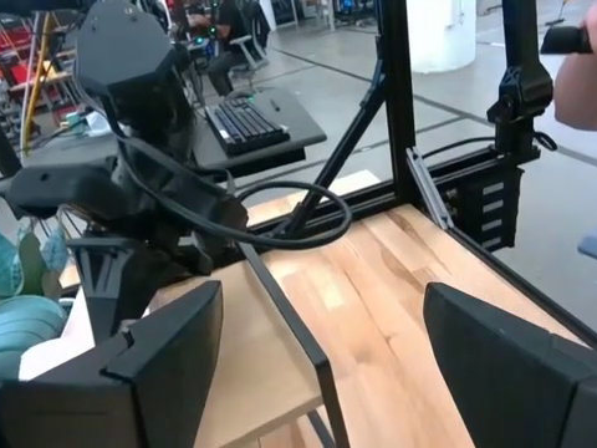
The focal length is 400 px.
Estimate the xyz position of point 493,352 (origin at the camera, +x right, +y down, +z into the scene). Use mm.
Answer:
(37, 25, 77)

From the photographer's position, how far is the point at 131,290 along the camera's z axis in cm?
27.4

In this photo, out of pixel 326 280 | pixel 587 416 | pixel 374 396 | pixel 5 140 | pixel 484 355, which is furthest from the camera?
pixel 5 140

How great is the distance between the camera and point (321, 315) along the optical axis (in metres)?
0.56

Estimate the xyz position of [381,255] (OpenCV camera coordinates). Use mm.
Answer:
(132, 51, 650)

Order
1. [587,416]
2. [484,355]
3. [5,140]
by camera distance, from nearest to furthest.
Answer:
[587,416]
[484,355]
[5,140]

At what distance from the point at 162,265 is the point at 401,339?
32.7 cm

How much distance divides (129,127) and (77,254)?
9.6 cm

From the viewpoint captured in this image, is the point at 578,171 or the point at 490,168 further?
the point at 578,171

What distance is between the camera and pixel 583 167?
2.56 metres

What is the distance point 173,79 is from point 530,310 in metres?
0.49

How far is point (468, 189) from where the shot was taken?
79.8cm

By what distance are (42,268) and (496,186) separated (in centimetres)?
79.0

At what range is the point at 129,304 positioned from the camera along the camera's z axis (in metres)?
0.28

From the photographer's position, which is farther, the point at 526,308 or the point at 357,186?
the point at 357,186

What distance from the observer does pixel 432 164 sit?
84.1cm

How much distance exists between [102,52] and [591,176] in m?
2.92

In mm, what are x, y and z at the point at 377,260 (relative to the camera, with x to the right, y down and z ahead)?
(125, 58, 642)

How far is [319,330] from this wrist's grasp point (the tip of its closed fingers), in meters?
0.45

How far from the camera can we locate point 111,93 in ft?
0.81

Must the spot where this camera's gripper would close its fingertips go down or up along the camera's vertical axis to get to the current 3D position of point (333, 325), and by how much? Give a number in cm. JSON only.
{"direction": "down", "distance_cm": 11.6}

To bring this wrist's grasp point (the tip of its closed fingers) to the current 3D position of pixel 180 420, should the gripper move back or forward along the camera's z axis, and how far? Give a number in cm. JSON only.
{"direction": "back", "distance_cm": 3.4}

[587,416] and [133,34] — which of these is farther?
[133,34]

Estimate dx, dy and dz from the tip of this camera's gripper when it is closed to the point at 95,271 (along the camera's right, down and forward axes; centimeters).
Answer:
(-14.6, 1.3, 16.0)

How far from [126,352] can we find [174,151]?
26.7cm

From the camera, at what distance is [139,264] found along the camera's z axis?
27.7cm

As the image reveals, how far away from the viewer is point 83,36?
254 mm
